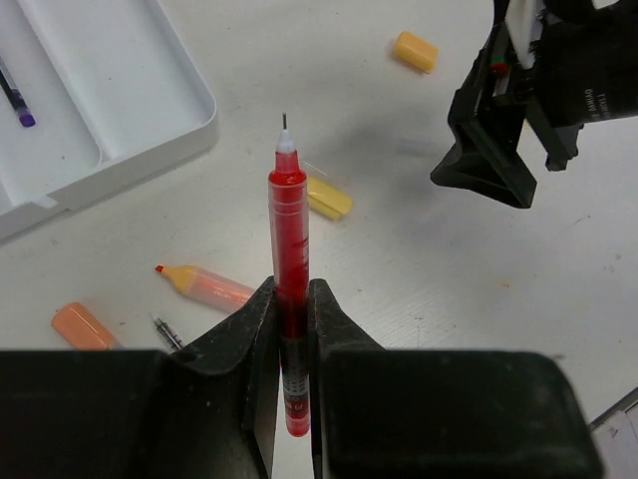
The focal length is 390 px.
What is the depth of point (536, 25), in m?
0.204
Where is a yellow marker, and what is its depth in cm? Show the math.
Pixel: (326, 200)
Edges: (319, 211), (332, 187)
Size in pixels = √((332 - 319)² + (211 - 187)²) = 27 px
Physical size ≈ 2.3 cm
Depth = focal length × physical size / size in pixels = 390 × 2.3 / 27 = 33.2 cm
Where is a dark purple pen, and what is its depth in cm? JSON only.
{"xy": [23, 109], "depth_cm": 29.8}
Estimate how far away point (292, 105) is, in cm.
34.9
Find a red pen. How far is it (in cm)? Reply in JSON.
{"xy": [286, 180], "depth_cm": 9.0}
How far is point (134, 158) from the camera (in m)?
0.278
